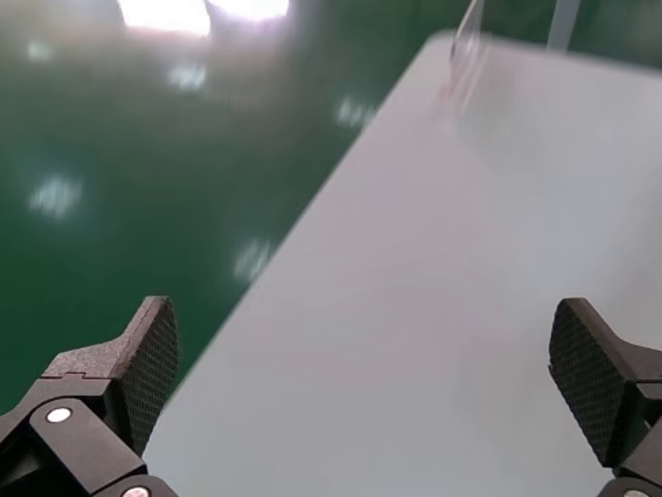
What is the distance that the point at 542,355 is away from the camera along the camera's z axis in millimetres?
351

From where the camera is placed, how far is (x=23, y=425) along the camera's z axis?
104 mm

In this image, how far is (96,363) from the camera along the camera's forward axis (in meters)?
0.12

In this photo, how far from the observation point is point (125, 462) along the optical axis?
0.09m

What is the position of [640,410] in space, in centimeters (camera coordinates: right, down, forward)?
(6.1, 3.2, 11.5)

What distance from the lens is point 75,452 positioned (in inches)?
3.66

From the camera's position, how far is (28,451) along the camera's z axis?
0.334 ft

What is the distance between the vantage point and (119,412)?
11.7 centimetres

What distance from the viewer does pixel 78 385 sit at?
0.11 meters

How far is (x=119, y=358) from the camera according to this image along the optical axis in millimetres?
123
